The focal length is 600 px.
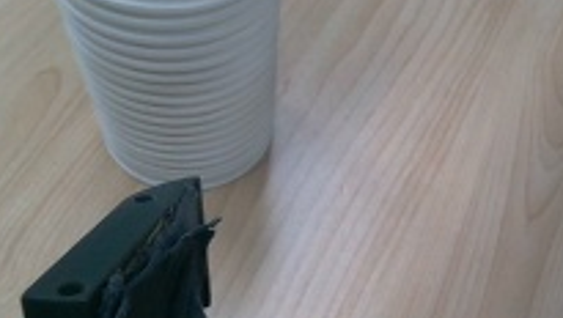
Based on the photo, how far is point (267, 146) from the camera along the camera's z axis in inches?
10.54

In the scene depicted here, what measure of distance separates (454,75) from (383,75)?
3.8 centimetres

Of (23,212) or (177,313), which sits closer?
(177,313)

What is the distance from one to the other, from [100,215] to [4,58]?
96 millimetres

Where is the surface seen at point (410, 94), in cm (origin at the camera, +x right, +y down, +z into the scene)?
(6.4, -3.2, 29.0)

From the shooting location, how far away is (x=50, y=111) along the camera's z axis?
27.4cm

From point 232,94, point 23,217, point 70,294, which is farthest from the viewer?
point 23,217

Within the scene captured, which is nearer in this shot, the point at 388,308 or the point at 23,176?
the point at 388,308

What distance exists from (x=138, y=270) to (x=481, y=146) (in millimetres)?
225

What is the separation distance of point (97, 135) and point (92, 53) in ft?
0.229

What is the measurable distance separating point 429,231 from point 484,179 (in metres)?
0.040

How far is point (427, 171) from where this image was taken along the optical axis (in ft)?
0.863

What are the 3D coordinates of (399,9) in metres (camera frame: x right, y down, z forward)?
(0.065, -0.081, 0.326)

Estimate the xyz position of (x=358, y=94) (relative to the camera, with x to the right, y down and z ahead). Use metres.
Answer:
(0.038, -0.031, 0.288)

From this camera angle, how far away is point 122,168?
0.257 metres

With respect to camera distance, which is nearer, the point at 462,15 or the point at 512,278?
the point at 512,278

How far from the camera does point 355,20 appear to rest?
0.319m

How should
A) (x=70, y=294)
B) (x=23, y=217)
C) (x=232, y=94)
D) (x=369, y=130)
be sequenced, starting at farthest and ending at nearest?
(x=369, y=130) → (x=23, y=217) → (x=232, y=94) → (x=70, y=294)

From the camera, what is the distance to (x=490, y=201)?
0.837ft

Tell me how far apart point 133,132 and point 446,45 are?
0.562 feet

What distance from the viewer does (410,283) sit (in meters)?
0.230

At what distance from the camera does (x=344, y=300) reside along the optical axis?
226 mm

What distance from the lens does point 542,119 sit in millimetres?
285
